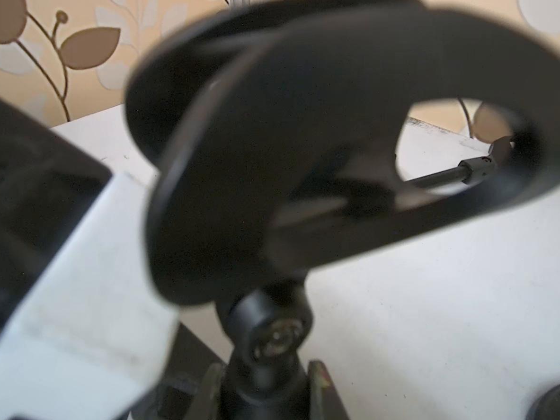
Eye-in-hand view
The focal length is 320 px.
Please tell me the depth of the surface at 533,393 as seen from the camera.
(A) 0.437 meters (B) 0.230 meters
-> (B)
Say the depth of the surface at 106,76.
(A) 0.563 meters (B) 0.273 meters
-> (A)
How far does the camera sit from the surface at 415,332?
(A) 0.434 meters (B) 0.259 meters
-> (B)
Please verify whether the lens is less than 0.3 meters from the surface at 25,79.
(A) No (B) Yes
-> (A)
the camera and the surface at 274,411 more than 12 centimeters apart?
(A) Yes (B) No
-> (B)
